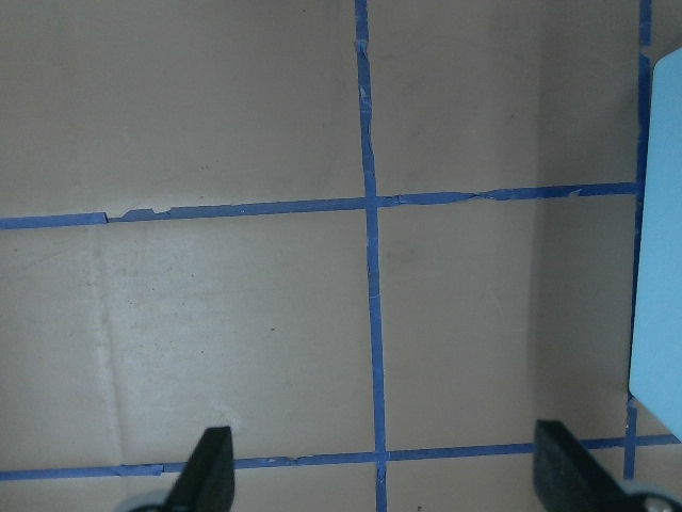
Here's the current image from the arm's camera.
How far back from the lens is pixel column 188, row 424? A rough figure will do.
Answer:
Roughly 464 millimetres.
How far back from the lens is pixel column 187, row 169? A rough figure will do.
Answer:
Somewhere near 427 millimetres.
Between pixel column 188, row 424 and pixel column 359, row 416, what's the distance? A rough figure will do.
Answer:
Best guess: 161 millimetres.
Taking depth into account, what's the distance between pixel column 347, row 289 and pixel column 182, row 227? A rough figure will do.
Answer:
roughly 155 millimetres
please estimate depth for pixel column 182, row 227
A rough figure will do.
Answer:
Close to 435 millimetres.
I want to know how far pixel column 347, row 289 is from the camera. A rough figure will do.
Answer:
Maybe 445 millimetres.
